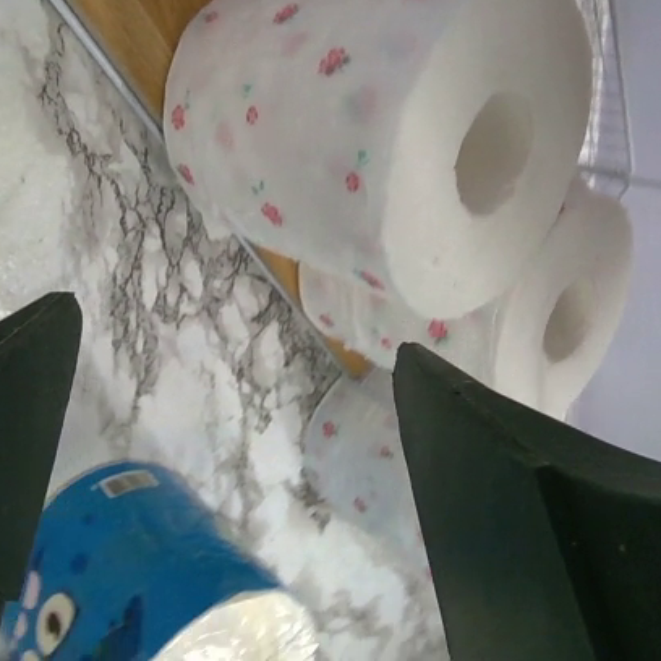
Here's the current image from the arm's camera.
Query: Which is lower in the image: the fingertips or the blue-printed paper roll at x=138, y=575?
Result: the blue-printed paper roll at x=138, y=575
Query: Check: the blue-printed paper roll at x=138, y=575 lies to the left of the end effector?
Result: yes
